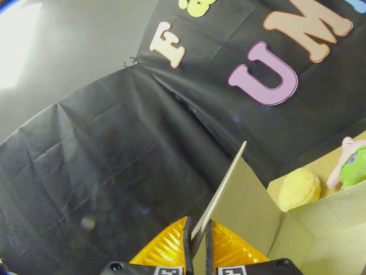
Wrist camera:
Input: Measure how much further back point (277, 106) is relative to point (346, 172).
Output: Point (277, 106) sits deeper in the scene than point (346, 172), by 47.5 cm.
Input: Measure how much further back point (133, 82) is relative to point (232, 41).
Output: Point (133, 82) sits deeper in the scene than point (232, 41), by 40.4 cm.
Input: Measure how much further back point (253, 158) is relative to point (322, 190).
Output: Point (253, 158) sits deeper in the scene than point (322, 190), by 55.8 cm.
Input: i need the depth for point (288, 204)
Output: From the look of it, point (288, 204) is 44.8 cm from the camera.
